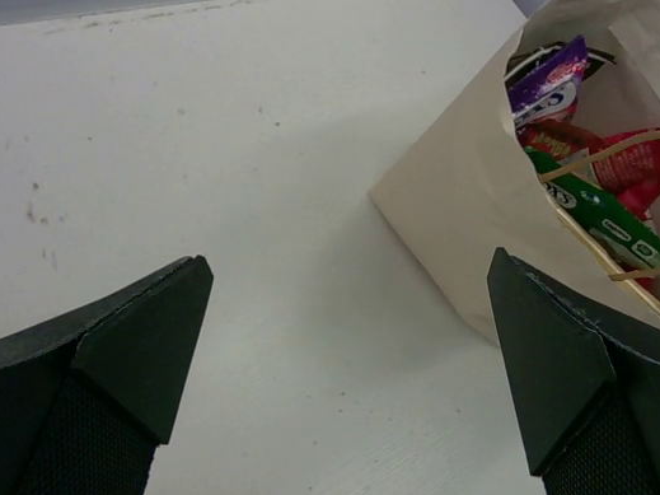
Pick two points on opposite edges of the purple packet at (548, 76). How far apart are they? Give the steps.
Actual size: about 6.2 cm
Opposite edges: (542, 49), (558, 120)
Size in pixels = sqrt((558 - 542)^2 + (120 - 49)^2) = 73 px
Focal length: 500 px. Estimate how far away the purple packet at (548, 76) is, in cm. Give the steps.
Depth = focal length * actual size / size in pixels = 500 * 6.2 / 73 = 42.5 cm
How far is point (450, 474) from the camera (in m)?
0.47
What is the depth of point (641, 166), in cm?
41.3
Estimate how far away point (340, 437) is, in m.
0.45
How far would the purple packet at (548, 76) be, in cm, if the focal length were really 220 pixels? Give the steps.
Depth = focal length * actual size / size in pixels = 220 * 6.2 / 73 = 18.7 cm
